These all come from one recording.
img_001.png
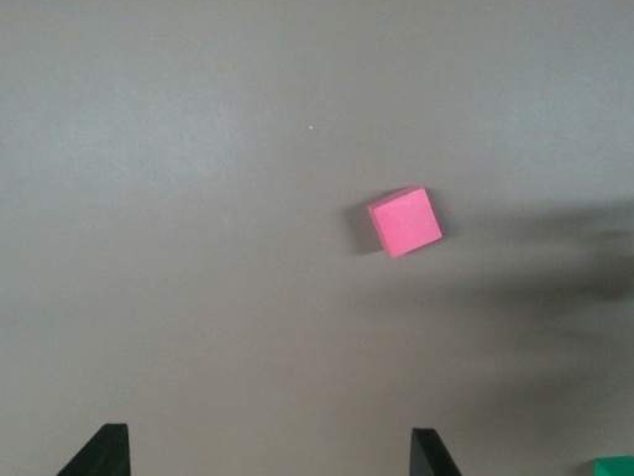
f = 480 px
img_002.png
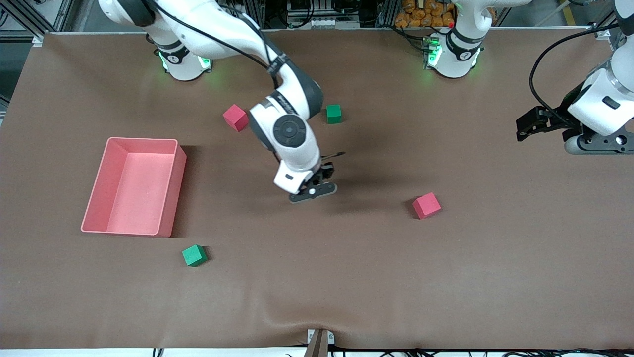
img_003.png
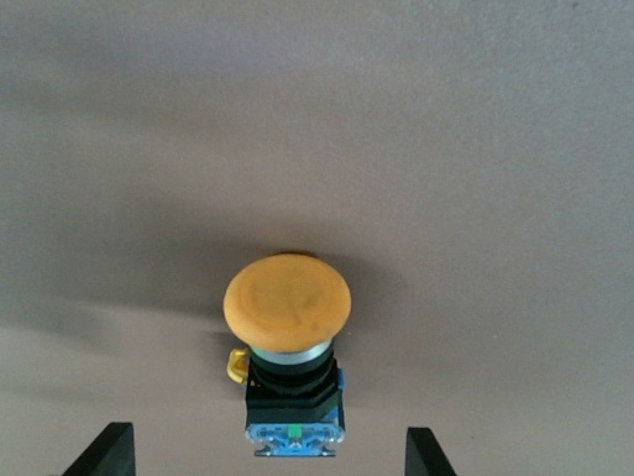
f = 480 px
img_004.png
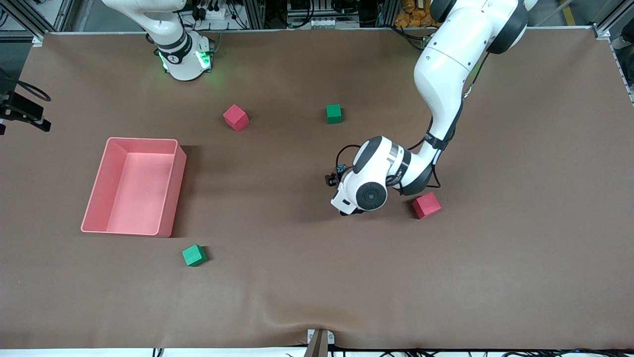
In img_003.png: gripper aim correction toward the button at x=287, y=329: right by 1 cm, up by 5 cm
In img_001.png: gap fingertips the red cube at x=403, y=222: 40 cm
